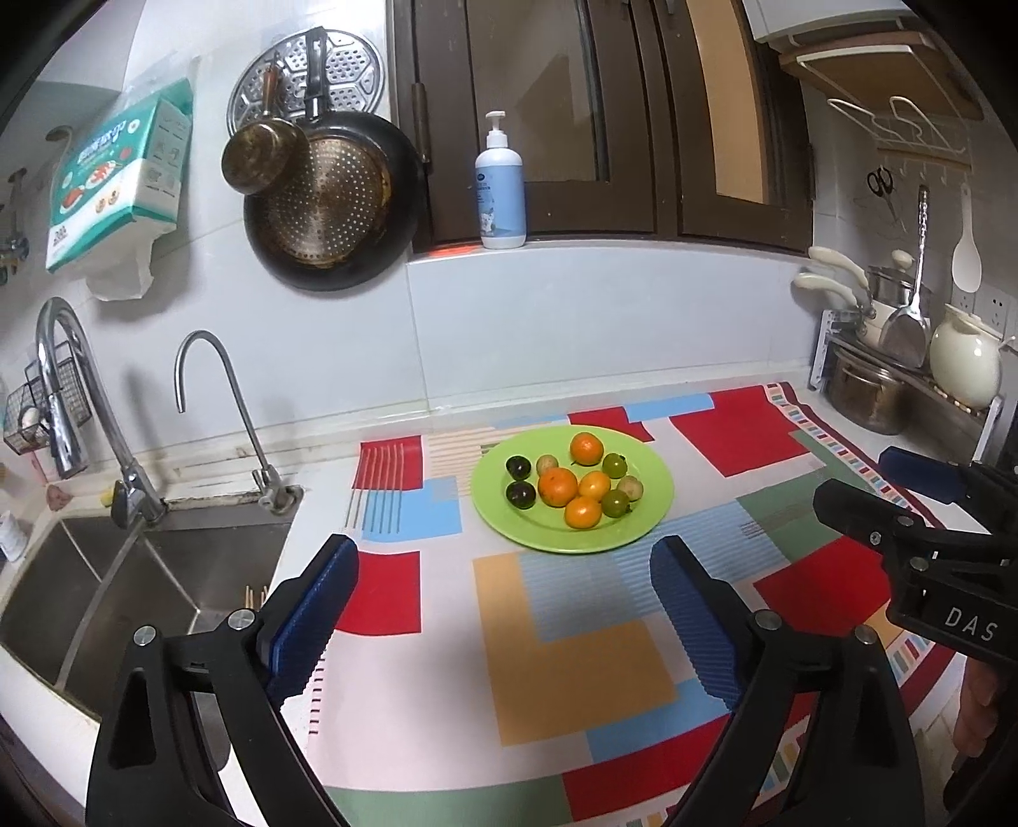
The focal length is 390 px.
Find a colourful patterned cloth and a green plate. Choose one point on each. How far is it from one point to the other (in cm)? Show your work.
Colourful patterned cloth: pixel (489, 682), depth ≈ 24.1 cm
Green plate: pixel (542, 529), depth ≈ 36.1 cm
Offset across the image ≈ 10.0 cm
Depth offset = 36.1 − 24.1 = 12.0 cm
Straight-line distance = √(offset across the image² + depth offset²) = √(10.0² + 12.0²) = 15.6 cm
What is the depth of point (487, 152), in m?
0.387
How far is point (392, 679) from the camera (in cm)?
24.2
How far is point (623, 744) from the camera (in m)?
0.187
